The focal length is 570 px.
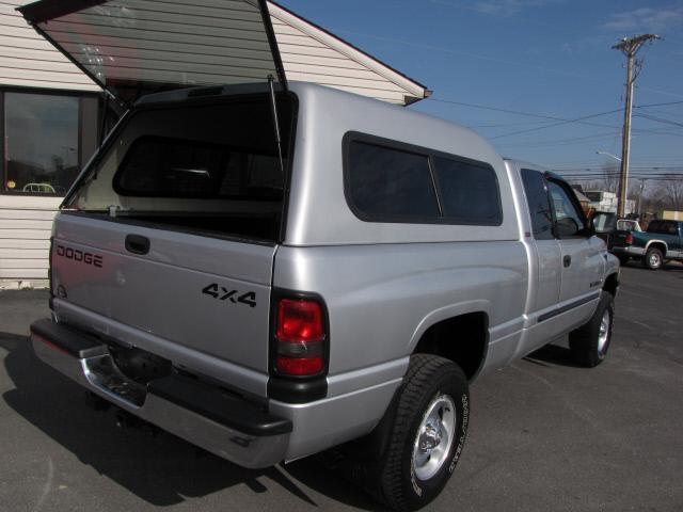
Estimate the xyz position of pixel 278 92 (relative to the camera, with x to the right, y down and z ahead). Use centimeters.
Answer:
(-29, -75, 262)

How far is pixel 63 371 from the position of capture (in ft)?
9.83

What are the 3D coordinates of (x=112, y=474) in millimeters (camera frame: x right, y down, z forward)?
(-1259, 1200, 3148)

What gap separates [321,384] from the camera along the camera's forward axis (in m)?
2.29

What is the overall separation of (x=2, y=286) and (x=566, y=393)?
736 cm

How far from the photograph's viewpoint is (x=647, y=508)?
10.4 feet

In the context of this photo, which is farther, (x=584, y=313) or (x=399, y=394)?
(x=584, y=313)

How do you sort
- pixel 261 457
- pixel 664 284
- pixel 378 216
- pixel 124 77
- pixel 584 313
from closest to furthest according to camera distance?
pixel 261 457 < pixel 378 216 < pixel 124 77 < pixel 584 313 < pixel 664 284

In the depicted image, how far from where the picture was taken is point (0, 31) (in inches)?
303

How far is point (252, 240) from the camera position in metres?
2.36

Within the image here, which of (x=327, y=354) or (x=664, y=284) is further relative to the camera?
(x=664, y=284)

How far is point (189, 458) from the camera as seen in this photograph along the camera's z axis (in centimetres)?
338

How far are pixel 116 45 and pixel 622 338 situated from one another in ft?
22.7

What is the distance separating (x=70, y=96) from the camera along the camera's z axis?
808 cm

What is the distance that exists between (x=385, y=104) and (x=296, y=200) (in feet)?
2.98

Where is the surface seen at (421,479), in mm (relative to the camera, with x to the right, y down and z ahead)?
(411, 1155, 2959)

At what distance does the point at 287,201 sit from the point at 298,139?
0.28 m

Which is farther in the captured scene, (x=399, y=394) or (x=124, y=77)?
(x=124, y=77)

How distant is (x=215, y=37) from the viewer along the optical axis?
2918mm

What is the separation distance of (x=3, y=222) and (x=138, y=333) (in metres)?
6.31

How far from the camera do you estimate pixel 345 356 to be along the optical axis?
93.2 inches

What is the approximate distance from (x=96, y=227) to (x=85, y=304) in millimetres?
444

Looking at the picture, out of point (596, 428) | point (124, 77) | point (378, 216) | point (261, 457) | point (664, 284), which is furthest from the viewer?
point (664, 284)
